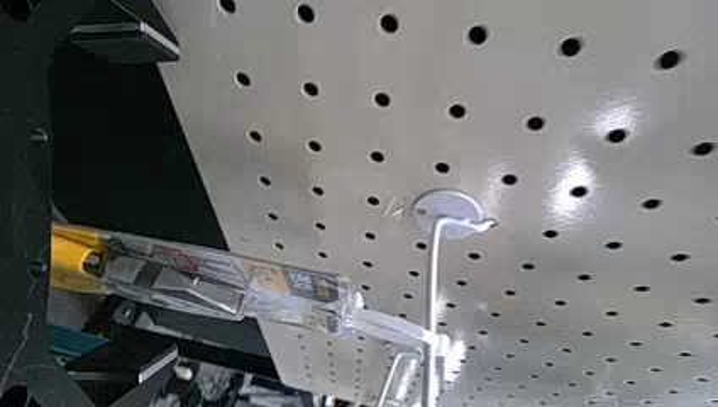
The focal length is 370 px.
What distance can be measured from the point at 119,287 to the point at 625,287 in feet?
0.802

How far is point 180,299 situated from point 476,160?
0.135 m

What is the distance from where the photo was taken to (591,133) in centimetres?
13.4

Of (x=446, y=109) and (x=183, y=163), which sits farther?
(x=183, y=163)

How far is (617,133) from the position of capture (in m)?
0.134

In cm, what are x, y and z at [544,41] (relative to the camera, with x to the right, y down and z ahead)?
(5.9, -5.1, 11.5)

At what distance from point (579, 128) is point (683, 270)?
104 millimetres

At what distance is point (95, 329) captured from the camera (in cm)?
48.4

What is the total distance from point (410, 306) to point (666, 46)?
19.8cm

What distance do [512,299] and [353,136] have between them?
14.5 cm

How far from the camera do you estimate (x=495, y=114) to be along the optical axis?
13.7 cm

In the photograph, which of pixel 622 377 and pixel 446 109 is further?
pixel 622 377

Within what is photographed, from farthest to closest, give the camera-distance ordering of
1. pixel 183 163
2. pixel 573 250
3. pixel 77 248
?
pixel 183 163 > pixel 573 250 > pixel 77 248

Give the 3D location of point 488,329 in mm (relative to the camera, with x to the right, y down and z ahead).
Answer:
(91, 90, 258)

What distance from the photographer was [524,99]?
130 mm

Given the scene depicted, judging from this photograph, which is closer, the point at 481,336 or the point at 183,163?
the point at 183,163

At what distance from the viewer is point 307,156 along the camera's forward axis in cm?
17.4

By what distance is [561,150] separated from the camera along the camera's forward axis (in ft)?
0.466

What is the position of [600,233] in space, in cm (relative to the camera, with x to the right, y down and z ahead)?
(11.2, 1.4, 16.9)

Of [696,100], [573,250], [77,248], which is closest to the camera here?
[696,100]

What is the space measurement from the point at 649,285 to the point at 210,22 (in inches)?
9.39

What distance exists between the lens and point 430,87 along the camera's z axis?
0.135 meters

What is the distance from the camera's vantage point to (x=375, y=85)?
140 mm
